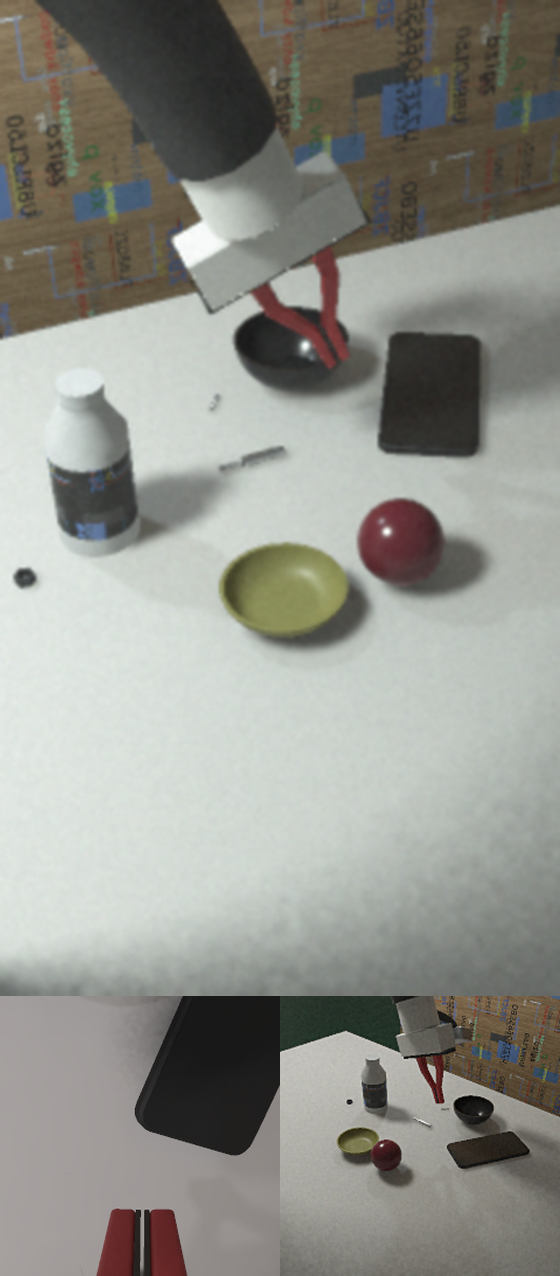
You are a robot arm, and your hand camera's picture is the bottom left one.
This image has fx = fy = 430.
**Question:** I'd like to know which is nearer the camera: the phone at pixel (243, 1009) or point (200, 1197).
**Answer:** the phone at pixel (243, 1009)

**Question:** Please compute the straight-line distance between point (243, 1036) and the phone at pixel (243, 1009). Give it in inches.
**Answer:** 0.5 in

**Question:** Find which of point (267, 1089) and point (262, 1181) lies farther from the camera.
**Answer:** point (262, 1181)

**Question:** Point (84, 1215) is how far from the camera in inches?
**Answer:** 8.4 in

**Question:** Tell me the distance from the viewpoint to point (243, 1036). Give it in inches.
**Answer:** 7.8 in

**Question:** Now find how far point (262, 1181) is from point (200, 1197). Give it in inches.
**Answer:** 1.7 in

